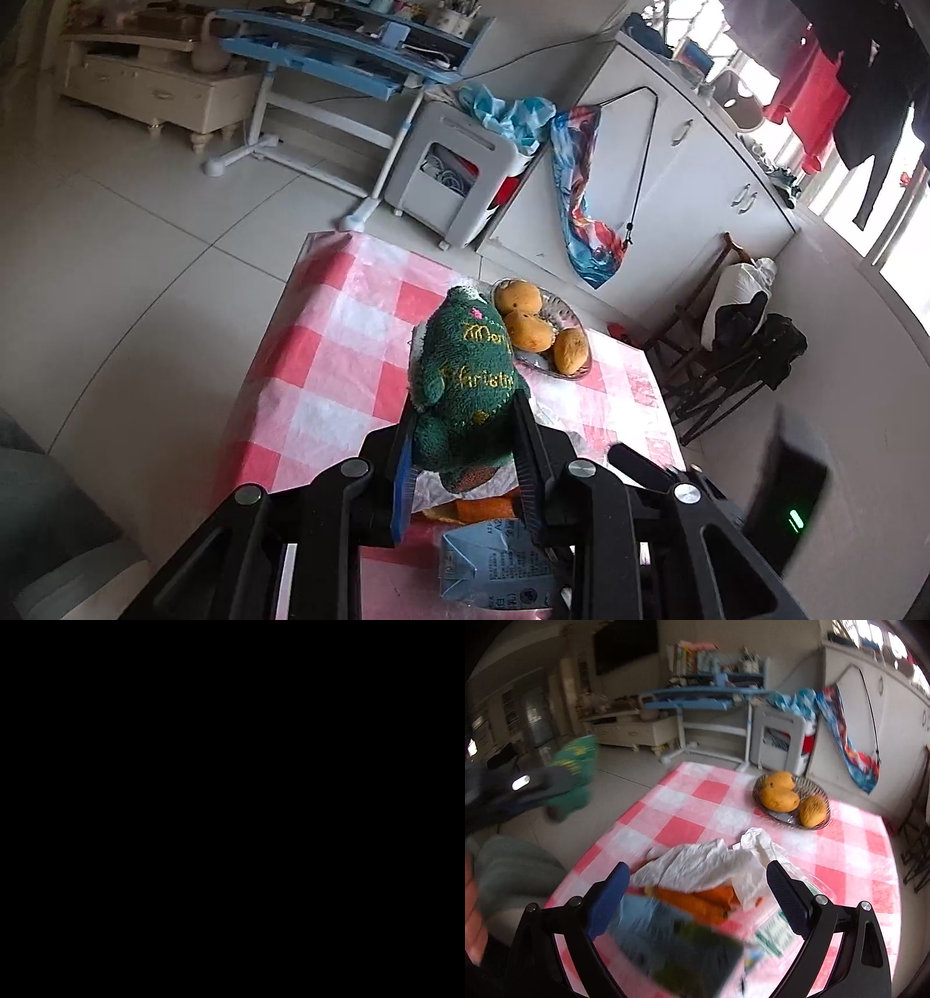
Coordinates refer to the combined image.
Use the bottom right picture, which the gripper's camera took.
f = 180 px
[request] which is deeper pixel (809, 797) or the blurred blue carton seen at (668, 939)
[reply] Pixel (809, 797) sits farther back.
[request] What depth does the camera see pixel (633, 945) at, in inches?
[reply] It's 4.2 in away.
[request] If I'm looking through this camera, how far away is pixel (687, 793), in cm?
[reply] 31.8 cm, roughly.
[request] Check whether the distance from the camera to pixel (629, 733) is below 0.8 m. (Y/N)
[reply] N
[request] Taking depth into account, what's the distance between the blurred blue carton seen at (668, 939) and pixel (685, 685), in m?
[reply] My estimate is 1.499 m.
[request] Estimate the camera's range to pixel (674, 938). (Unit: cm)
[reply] That's 10.0 cm.
